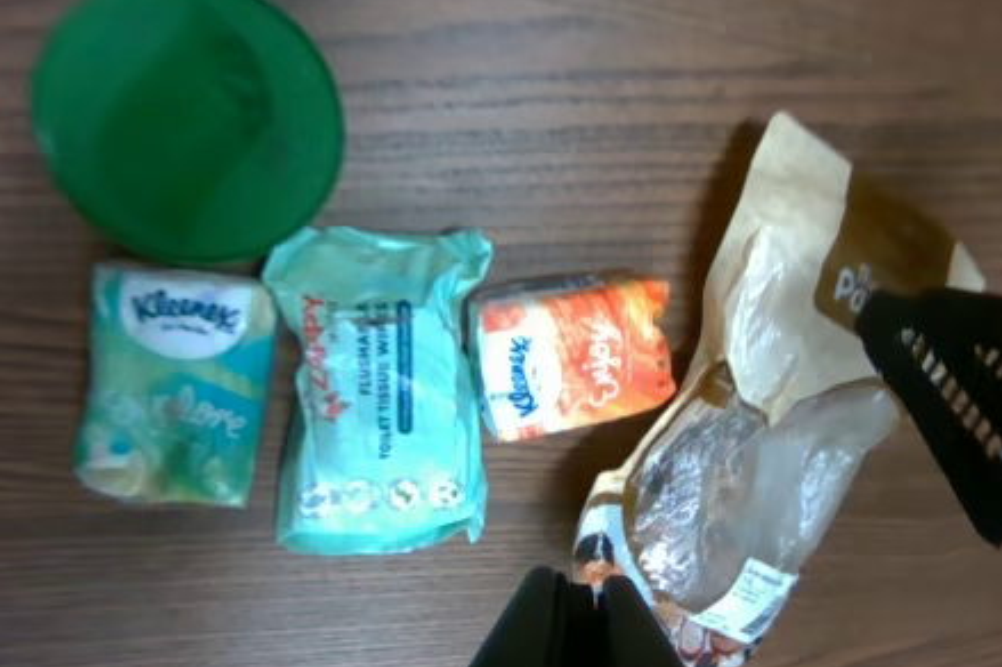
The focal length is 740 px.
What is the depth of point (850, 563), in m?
0.375
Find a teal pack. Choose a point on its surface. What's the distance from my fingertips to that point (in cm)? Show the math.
Where the fingertips would meet: at (574, 609), depth ≈ 9.5 cm
Teal pack: at (384, 489), depth ≈ 26.7 cm
Forward = object depth − fingertip depth = 26.7 − 9.5 = 17.2 cm
Right of the fingertips ≈ -7.0 cm
Down from the fingertips ≈ 1.8 cm
Total distance = √(forward² + right² + down²) = √(17.2² + (-7.0)² + 1.8²) = 18.7 cm
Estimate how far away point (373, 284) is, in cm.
24.1
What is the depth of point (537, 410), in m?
0.272
